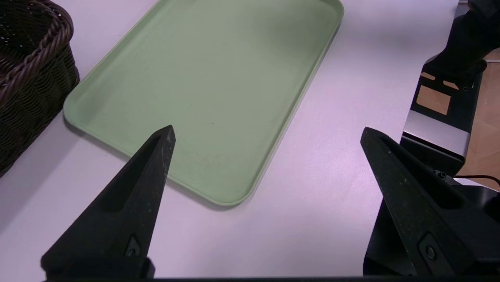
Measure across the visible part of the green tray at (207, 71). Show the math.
Physical span ≈ 27.3 cm
Edges: (133, 27), (294, 111)
Apparent span = √((294 − 133)² + (111 − 27)²) = 182 px
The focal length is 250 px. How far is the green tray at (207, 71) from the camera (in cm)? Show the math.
Distance from the camera = focal length × physical span ÷ apparent span = 250 × 27.3 ÷ 182 = 37.5 cm
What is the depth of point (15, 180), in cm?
29.9
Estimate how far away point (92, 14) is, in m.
0.407
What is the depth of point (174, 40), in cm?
38.5
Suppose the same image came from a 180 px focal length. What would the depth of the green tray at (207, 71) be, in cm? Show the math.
Distance from the camera = focal length × physical span ÷ apparent span = 180 × 27.3 ÷ 182 = 27.0 cm
